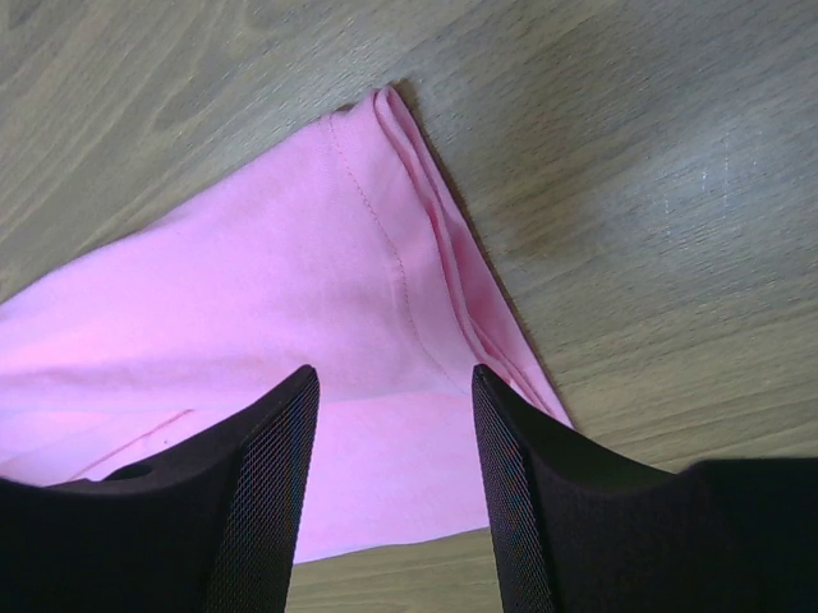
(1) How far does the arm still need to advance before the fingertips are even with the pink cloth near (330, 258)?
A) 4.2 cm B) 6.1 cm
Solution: B
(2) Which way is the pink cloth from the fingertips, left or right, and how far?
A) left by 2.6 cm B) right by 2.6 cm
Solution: A
